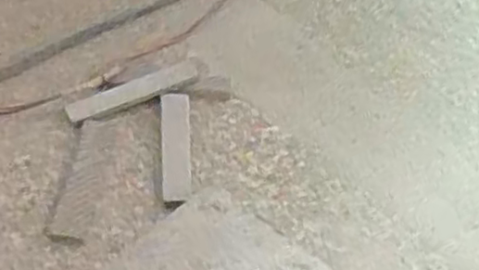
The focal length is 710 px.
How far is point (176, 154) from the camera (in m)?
0.716
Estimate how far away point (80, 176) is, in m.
0.684
